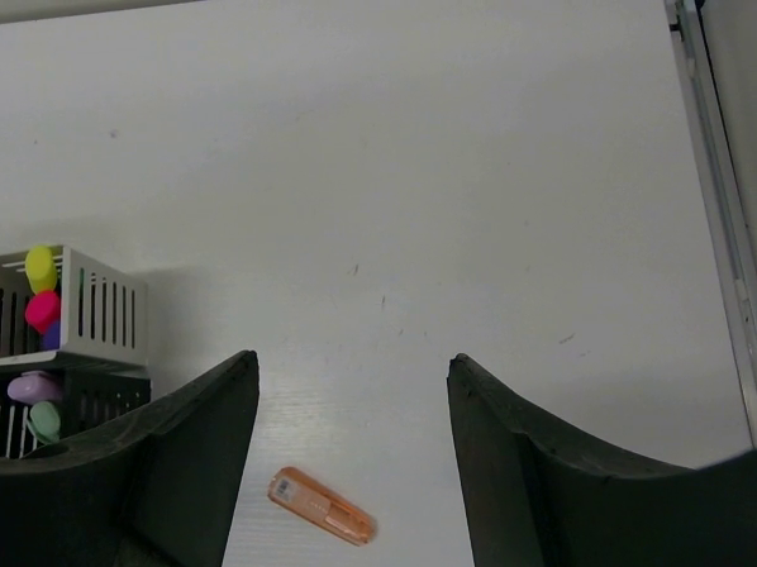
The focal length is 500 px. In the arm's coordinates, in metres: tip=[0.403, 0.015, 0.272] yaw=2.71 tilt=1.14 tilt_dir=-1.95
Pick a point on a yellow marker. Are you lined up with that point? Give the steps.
Yellow marker: at (39, 266)
Going straight down, the gripper lands at: (403, 407)
Gap right in the picture ≈ -0.236 m
Gap up in the picture ≈ 0.086 m
Picture right, in the arm's axes = (cos(yaw), sin(yaw)) = (cos(2.71), sin(2.71)) = (-0.908, 0.418)
Picture up, in the arm's axes = (-sin(yaw), cos(yaw)) = (-0.418, -0.908)
Move = gap right × picture right + gap up × picture up = -0.236 × (-0.908, 0.418) + 0.086 × (-0.418, -0.908) = (0.178, -0.177) m
Target = tip + move = (0.403, 0.015) + (0.178, -0.177) = (0.581, -0.162) m
Distance to move = √(0.178² + (-0.177)²) = 0.251 m
Lined up (within 0.02 m)? 0.251 ≥ 0.02, so no
